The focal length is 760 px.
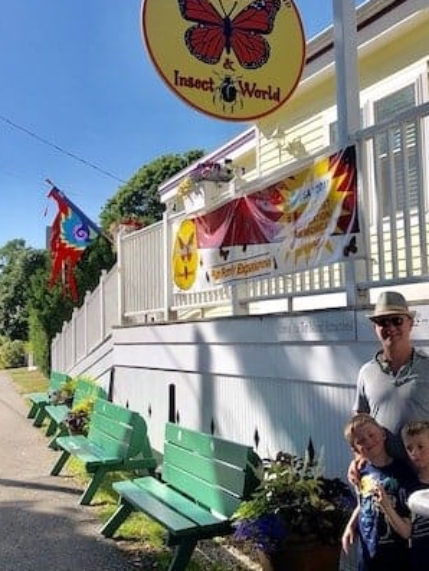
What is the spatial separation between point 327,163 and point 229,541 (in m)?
3.02

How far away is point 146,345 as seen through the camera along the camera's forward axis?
30.6 feet

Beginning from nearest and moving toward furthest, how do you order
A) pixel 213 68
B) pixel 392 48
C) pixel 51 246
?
pixel 213 68 < pixel 392 48 < pixel 51 246

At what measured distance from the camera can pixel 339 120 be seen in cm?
571

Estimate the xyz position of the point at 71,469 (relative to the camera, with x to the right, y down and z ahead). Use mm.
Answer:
(-1693, 2180, 9238)

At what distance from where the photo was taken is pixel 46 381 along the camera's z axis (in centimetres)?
2414

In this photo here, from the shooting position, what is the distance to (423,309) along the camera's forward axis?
422cm

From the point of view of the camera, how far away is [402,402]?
3473mm

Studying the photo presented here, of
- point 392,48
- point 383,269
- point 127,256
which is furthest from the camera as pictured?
point 127,256

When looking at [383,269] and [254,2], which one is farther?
[254,2]

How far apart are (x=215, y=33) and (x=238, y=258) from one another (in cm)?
203

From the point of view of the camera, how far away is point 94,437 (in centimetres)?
813

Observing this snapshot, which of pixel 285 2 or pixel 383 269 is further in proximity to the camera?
pixel 285 2

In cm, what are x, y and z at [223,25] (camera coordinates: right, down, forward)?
(7, -200, 573)

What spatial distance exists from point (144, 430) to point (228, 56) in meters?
3.41

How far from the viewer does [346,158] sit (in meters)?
5.09

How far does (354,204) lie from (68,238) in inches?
411

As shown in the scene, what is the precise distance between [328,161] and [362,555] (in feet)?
9.10

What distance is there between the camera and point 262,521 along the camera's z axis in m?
4.34

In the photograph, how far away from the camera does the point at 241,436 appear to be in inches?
261

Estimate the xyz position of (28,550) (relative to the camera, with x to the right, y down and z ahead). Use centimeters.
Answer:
(-144, 204, 608)

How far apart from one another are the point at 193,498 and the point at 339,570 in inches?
46.8

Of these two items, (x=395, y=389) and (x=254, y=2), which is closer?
(x=395, y=389)
